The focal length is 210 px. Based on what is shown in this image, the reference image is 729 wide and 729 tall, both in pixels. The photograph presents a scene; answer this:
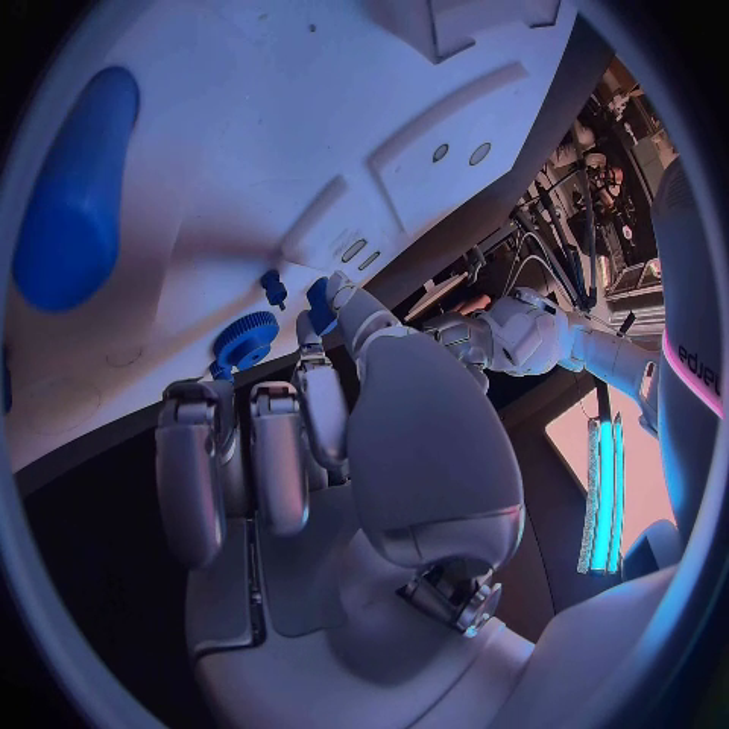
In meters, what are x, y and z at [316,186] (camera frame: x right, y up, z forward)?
(-0.021, 0.070, 0.085)

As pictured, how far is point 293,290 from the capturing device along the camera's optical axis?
0.165 meters

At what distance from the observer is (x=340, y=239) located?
0.127 meters

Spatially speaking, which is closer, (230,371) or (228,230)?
(228,230)

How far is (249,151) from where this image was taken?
50 millimetres

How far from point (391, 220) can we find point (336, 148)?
88 mm

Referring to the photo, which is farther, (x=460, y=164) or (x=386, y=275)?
(x=386, y=275)

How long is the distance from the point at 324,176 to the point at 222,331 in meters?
0.117

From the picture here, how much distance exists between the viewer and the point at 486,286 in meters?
1.389

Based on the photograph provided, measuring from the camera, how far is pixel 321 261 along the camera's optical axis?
138 mm

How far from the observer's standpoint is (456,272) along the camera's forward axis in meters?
1.420

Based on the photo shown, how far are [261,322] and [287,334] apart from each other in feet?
0.321

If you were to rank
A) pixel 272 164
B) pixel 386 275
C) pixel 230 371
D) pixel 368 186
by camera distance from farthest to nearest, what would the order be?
1. pixel 386 275
2. pixel 230 371
3. pixel 368 186
4. pixel 272 164

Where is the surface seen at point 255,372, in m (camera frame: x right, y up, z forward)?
(-0.171, -0.011, 0.314)

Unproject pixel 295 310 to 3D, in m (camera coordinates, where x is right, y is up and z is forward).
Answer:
(-0.065, 0.044, 0.201)

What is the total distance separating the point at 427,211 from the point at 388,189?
8.3 cm

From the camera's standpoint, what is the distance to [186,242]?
60 millimetres

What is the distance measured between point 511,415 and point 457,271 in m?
1.800

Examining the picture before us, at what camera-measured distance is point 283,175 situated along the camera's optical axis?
0.069 m

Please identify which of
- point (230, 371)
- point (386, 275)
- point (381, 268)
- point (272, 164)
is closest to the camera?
point (272, 164)

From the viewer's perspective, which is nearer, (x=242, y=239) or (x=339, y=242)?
(x=242, y=239)

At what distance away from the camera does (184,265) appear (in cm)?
6.8

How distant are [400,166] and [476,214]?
0.874 ft
